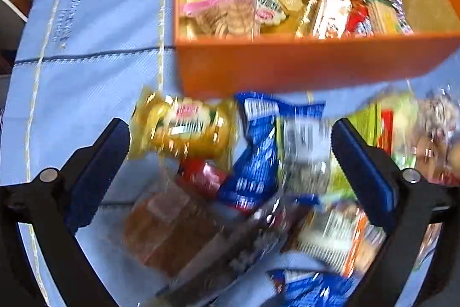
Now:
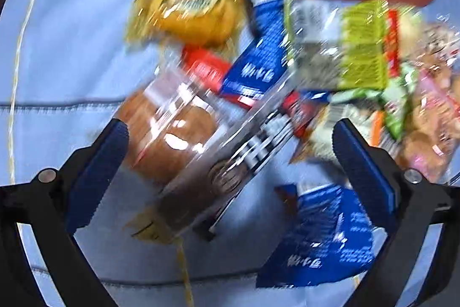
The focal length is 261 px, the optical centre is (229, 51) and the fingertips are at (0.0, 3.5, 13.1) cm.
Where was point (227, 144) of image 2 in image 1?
[222, 256]
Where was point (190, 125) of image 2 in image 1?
[189, 236]
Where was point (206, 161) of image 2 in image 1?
[204, 268]
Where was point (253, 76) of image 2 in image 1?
[246, 188]
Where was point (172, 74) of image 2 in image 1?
[171, 190]
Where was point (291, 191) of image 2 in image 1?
[280, 278]
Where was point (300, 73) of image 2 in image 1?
[290, 185]
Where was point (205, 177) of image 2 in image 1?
[204, 280]
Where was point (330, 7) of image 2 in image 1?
[320, 126]
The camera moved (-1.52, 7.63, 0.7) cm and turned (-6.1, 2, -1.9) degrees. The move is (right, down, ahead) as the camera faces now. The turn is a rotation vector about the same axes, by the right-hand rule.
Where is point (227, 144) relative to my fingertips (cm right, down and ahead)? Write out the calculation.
In image 1: (222, 256)
Lens distortion: too large to triangulate
Depth ≈ 15.4 cm
Right of the camera ≈ -0.2 cm
Down from the camera ≈ 5.7 cm
Offset = (right, down, depth) − fingertips = (-0.2, 5.7, 15.4) − (0.0, 3.5, 13.1) = (-0.2, 2.2, 2.3) cm
Between the fingers? no
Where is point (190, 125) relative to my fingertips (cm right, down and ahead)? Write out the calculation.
In image 1: (189, 236)
Lens distortion: too large to triangulate
Depth ≈ 17.7 cm
Right of the camera ≈ -2.7 cm
Down from the camera ≈ 5.2 cm
Offset = (right, down, depth) − fingertips = (-2.7, 5.2, 17.7) − (0.0, 3.5, 13.1) = (-2.7, 1.7, 4.6) cm
Between the fingers? no
